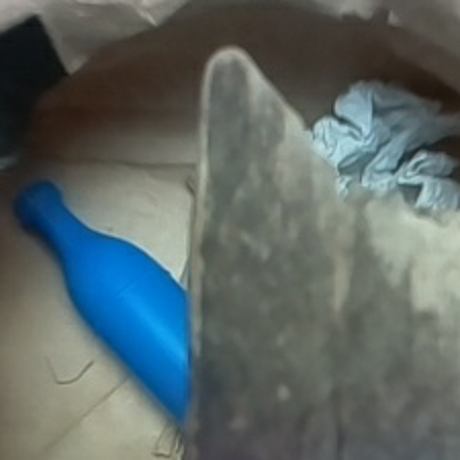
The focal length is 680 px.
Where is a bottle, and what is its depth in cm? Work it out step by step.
Position in the image: (127, 299)
Endpoints: (86, 320), (153, 260)
Apparent size = sqrt((153 - 86)^2 + (320 - 260)^2) = 90 px
True size ≈ 2.9 cm
Distance = focal length * true size / apparent size = 680 * 2.9 / 90 = 21.9 cm
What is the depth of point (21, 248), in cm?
23.7
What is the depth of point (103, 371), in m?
0.24
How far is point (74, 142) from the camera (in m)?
0.24
